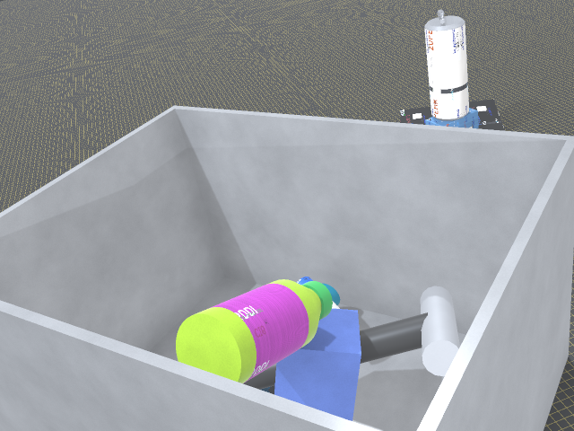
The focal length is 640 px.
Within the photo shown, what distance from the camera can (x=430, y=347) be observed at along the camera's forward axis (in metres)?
0.431

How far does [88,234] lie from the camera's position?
59.8 centimetres

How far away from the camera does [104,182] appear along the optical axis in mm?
605

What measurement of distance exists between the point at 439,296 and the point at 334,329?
9.1 centimetres

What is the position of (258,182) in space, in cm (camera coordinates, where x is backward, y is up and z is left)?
(-65.7, 3.3, 2.9)

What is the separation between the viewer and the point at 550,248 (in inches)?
16.67

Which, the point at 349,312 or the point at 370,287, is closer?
the point at 349,312

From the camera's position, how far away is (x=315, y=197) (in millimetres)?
624

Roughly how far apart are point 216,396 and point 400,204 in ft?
0.996

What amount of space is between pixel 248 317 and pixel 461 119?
1.965 feet

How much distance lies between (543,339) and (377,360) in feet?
0.625

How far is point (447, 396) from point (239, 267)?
488mm

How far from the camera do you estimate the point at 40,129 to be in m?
1.361

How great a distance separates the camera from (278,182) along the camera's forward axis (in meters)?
0.641

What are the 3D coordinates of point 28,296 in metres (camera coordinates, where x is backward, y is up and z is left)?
(-0.556, -0.069, 0.219)

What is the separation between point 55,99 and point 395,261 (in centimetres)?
116.0

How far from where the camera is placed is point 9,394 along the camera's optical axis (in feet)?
1.609

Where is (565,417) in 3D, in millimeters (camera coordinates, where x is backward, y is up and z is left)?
(-514, -166, -228)

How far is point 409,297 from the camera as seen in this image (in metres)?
0.628
